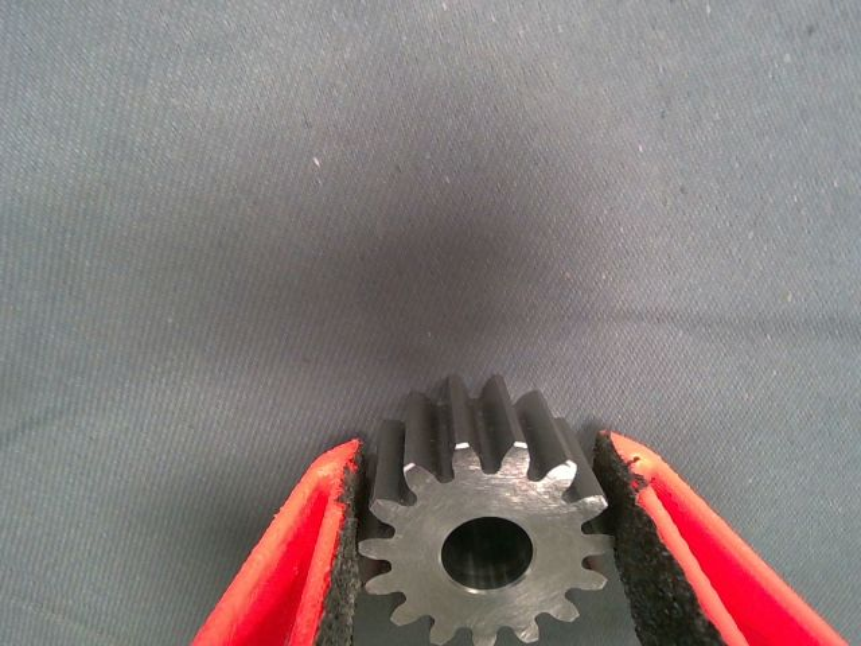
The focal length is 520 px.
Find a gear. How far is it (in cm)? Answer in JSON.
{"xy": [489, 491], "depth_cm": 7.5}
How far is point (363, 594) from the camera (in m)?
0.107
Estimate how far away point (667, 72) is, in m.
0.076
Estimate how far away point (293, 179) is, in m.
0.080
